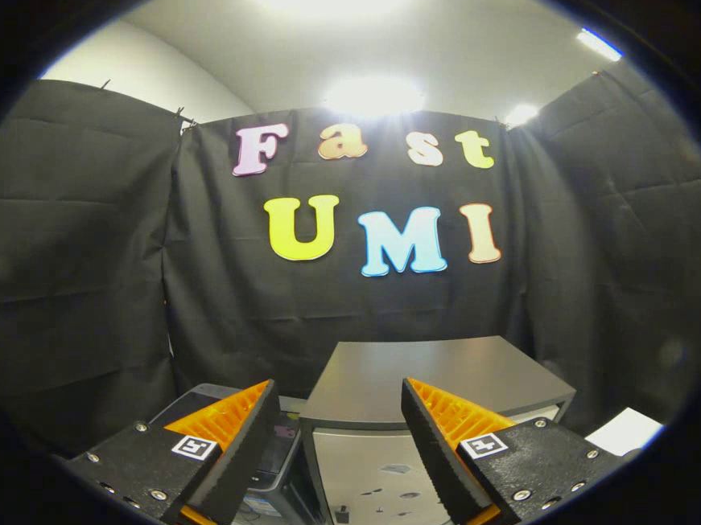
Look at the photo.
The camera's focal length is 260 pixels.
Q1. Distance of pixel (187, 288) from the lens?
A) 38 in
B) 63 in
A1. A)

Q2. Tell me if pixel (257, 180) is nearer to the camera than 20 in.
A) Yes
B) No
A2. B)

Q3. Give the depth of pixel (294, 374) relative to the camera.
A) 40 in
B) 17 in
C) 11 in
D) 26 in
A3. A)

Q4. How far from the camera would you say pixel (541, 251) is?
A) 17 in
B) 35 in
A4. B)

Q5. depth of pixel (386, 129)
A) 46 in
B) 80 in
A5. A)

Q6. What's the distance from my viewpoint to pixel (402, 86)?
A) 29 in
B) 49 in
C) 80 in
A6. C)

